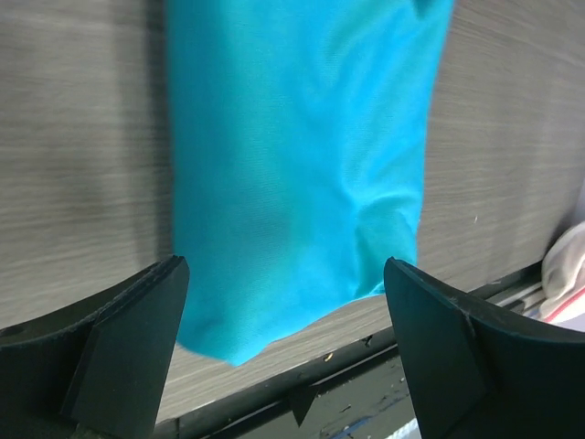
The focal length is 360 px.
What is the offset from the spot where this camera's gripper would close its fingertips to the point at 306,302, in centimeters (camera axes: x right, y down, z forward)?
(1.1, 2.8, 5.5)

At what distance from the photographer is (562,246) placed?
22.21 inches

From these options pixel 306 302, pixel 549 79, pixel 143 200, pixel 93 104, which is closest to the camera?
pixel 93 104

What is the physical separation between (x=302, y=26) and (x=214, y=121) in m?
0.059

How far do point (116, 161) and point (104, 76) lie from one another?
0.038 meters

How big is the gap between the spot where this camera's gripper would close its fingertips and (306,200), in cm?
5.4

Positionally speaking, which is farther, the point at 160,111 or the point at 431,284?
the point at 160,111

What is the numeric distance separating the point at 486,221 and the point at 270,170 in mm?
351

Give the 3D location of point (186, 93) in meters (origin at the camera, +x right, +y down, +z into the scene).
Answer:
(-0.045, -0.053, 0.149)

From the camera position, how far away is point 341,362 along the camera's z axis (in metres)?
0.349

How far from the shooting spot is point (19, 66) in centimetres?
14.1

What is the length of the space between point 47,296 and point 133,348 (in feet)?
0.333

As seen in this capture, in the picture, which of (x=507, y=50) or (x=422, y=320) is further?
(x=507, y=50)

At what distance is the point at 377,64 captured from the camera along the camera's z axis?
0.664ft

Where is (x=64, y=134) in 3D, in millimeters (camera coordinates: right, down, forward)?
(-100, -38, 156)

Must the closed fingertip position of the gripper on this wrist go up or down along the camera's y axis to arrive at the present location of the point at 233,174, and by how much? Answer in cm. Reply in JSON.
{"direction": "up", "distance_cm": 3.9}

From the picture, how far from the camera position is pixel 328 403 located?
0.326 meters

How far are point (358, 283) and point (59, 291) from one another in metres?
0.179

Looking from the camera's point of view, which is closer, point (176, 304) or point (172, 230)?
point (176, 304)

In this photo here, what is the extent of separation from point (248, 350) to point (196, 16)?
15.2cm

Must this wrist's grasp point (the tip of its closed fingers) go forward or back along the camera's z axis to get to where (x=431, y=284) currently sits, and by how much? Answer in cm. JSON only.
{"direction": "back", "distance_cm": 4.2}

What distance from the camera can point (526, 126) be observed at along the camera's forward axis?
42.0cm

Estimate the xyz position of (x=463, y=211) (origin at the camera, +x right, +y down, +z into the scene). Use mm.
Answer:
(183, -10, 383)

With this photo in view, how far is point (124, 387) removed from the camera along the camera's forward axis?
9.2 cm

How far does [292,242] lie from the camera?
0.617 ft

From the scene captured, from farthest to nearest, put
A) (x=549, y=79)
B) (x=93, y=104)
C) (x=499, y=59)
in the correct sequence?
1. (x=549, y=79)
2. (x=499, y=59)
3. (x=93, y=104)

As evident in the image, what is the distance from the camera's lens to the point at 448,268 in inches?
15.52
